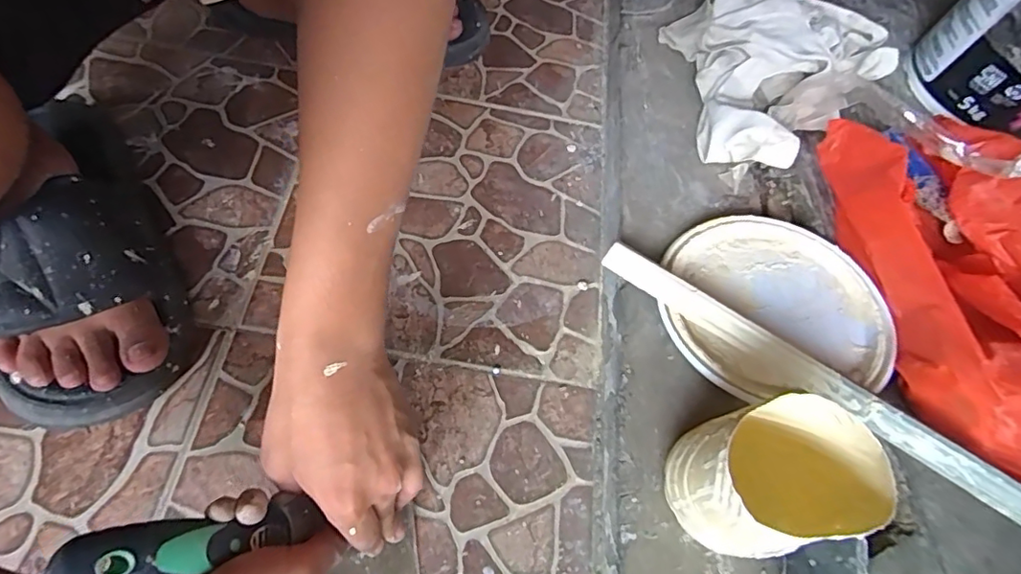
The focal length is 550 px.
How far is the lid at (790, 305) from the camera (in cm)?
43.9
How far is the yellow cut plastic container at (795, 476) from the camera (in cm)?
33.0
